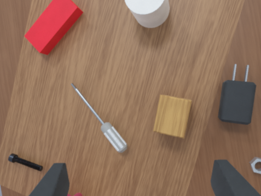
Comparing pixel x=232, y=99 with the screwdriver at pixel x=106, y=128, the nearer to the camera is pixel x=232, y=99.
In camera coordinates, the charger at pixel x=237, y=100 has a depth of 26.2 cm.
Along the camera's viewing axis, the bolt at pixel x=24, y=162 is 34.1 cm out.
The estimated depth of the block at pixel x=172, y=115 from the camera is 26.0 cm.
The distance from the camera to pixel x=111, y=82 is 31.9 cm.
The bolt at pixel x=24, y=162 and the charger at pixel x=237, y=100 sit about 29.4 cm from each other.
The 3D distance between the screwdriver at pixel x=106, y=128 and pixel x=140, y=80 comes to 7.5 cm.
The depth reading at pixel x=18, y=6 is 34.9 cm.
